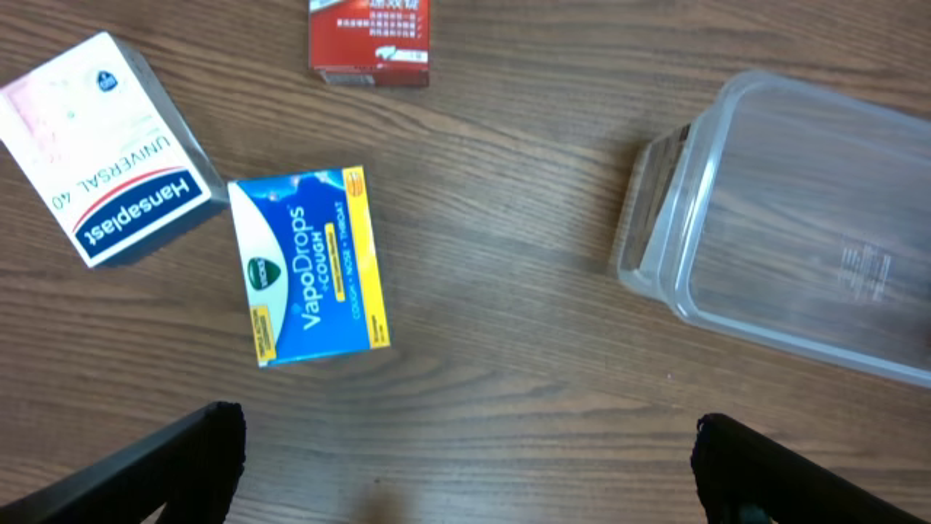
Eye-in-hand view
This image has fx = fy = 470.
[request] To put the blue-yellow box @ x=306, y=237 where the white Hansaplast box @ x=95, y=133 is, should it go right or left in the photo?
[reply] left
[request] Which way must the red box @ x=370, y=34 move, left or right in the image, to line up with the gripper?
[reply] right
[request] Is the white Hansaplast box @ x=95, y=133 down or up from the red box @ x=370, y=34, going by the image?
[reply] down
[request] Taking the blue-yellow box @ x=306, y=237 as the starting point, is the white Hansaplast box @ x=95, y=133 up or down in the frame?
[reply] up
